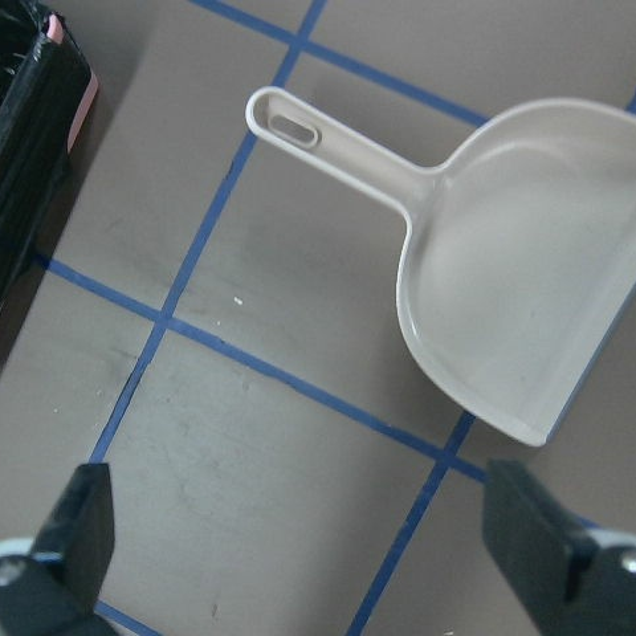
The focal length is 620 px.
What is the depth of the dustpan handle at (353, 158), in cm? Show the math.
Real span: about 14.0 cm
Endpoints: (249, 99), (425, 200)
Span in pixels = sqrt((425 - 249)^2 + (200 - 99)^2) = 203 px
Depth = focal length * real span / span in pixels = 620 * 14.0 / 203 = 42.8 cm
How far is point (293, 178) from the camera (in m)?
0.47
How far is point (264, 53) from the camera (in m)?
0.47
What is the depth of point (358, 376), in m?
0.47
